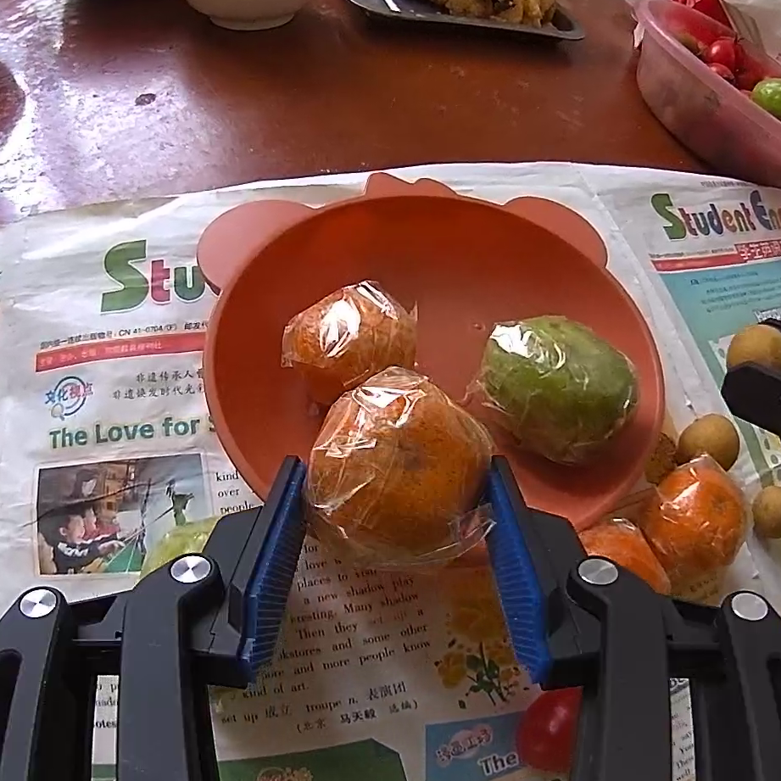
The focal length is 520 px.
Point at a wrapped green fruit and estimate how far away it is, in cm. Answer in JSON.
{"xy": [561, 387], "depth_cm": 14.9}
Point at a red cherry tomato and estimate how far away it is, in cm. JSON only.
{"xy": [549, 730], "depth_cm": 11.3}
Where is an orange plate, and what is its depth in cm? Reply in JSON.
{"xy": [630, 332], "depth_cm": 18.7}
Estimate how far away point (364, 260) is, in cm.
19.5
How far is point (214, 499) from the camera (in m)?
0.15
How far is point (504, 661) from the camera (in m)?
0.14
